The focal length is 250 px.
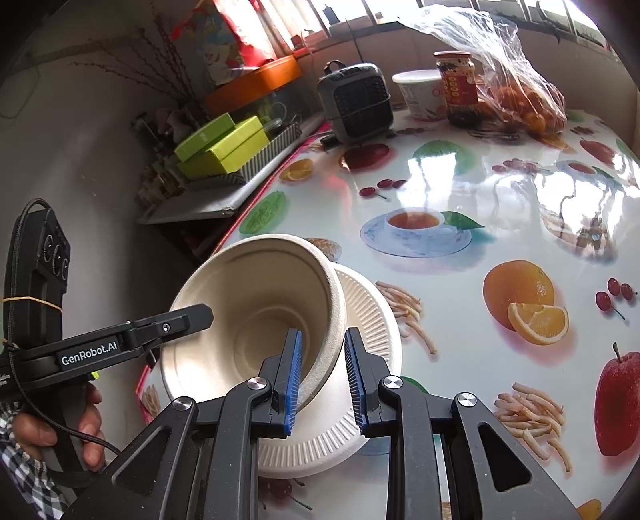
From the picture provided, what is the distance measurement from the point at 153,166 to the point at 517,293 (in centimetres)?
104.9

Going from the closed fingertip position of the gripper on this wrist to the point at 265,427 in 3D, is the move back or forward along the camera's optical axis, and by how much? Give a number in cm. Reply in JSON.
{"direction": "back", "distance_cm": 6.6}

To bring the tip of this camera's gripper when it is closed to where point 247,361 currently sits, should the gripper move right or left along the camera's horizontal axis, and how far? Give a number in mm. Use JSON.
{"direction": "left", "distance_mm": 56}

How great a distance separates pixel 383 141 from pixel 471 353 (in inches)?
13.84

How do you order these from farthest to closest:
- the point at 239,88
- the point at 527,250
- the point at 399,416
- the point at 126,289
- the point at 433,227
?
1. the point at 126,289
2. the point at 239,88
3. the point at 433,227
4. the point at 527,250
5. the point at 399,416

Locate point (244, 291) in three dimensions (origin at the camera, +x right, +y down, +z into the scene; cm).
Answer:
(-5.8, 1.5, 18.5)

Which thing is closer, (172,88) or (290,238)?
(290,238)

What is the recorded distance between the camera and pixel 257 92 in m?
0.499

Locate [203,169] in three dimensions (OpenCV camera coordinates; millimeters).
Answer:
(-284, -253, 521)

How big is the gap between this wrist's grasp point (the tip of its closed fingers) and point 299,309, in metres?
0.044

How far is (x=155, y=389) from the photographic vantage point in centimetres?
23.1

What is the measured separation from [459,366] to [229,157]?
546mm

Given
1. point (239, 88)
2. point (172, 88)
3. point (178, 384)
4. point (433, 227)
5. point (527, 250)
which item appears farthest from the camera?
point (172, 88)

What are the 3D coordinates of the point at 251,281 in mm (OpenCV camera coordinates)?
(-52, 8, 183)

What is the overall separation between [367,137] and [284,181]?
0.164m

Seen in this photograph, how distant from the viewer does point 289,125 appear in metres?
0.561

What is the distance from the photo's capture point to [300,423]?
13.5 cm

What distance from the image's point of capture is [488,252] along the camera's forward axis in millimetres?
173

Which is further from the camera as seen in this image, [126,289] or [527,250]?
[126,289]

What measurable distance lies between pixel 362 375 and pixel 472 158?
1.022ft

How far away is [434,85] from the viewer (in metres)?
0.297

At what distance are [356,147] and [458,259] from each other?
11.26 inches

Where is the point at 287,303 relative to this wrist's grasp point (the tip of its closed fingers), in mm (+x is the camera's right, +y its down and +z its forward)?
(-24, -13, 48)

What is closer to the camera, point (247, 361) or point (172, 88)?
point (247, 361)

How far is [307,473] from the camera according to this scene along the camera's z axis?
0.344 ft

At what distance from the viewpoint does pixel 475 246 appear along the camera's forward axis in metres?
0.182

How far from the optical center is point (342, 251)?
242 millimetres
